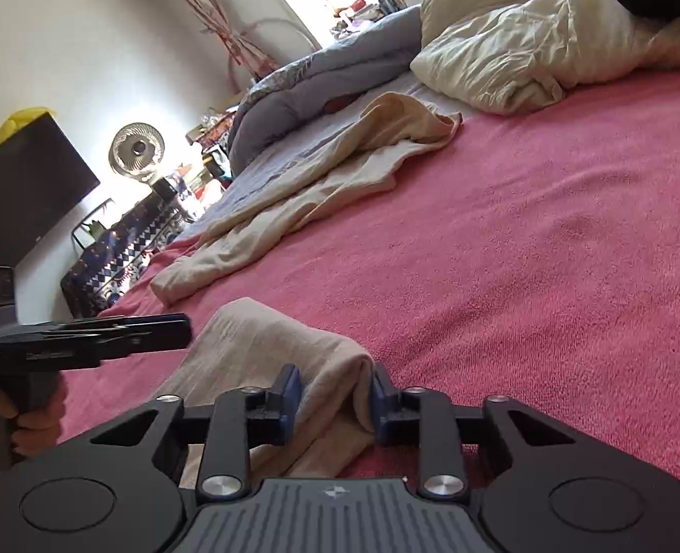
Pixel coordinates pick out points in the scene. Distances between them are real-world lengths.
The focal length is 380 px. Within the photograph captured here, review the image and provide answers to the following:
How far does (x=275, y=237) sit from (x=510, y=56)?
332 mm

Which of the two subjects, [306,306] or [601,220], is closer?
[601,220]

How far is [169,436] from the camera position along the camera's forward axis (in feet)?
0.243

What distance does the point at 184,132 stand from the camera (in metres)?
2.136

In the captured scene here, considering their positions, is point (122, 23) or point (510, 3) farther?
point (122, 23)

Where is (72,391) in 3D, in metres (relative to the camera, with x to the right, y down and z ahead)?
(-0.381, 0.161, 0.422)

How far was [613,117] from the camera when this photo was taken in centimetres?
22.3

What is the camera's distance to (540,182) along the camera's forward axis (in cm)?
21.4

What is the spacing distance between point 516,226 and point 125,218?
5.541 ft

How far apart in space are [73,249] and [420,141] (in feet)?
5.688

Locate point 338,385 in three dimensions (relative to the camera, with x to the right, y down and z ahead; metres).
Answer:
(-0.001, 0.039, 0.133)

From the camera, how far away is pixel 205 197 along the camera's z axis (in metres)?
1.818

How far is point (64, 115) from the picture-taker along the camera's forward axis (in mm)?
1470

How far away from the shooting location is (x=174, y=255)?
64.6 centimetres

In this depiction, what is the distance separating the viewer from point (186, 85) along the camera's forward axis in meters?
2.190

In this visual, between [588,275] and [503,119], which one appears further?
[503,119]

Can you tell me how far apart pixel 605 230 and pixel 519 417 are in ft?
0.408

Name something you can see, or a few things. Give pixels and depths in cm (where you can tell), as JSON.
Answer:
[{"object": "fan", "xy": [136, 149], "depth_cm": 141.8}, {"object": "TV", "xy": [6, 189]}]
